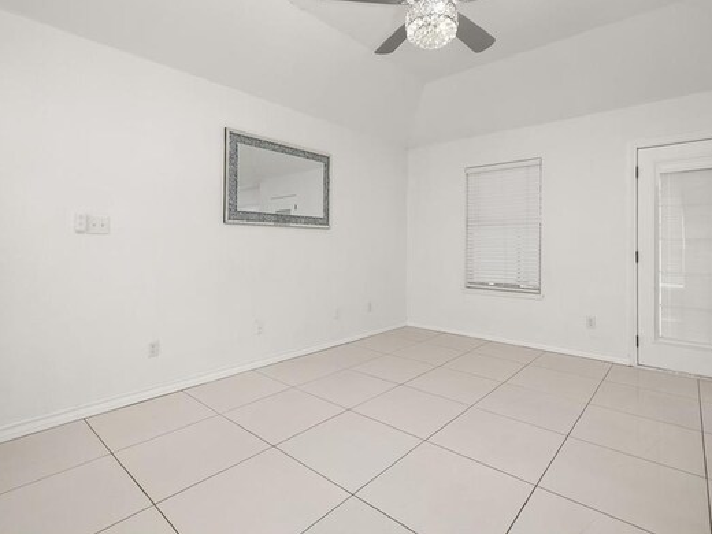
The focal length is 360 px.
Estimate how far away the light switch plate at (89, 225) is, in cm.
239.5
